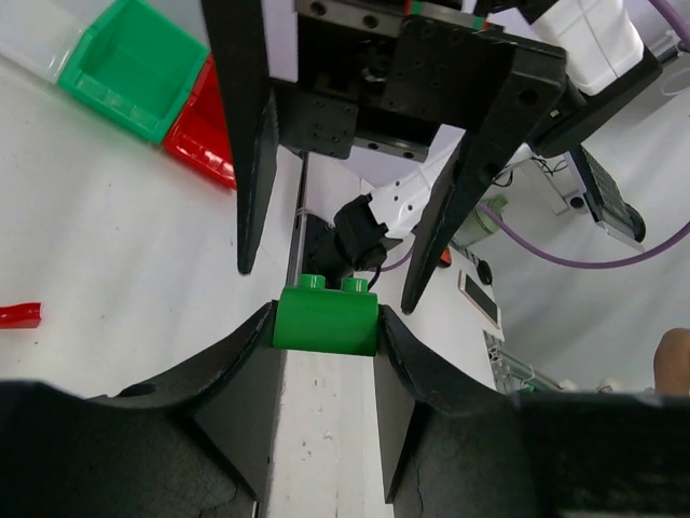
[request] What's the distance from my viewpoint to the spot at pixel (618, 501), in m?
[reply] 0.029
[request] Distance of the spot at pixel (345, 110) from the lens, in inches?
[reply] 7.8
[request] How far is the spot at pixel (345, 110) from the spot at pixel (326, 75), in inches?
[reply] 0.7
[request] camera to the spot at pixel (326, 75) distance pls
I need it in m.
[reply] 0.190
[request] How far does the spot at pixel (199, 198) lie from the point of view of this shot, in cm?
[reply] 56.3
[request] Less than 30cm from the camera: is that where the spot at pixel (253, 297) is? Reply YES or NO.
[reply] NO.
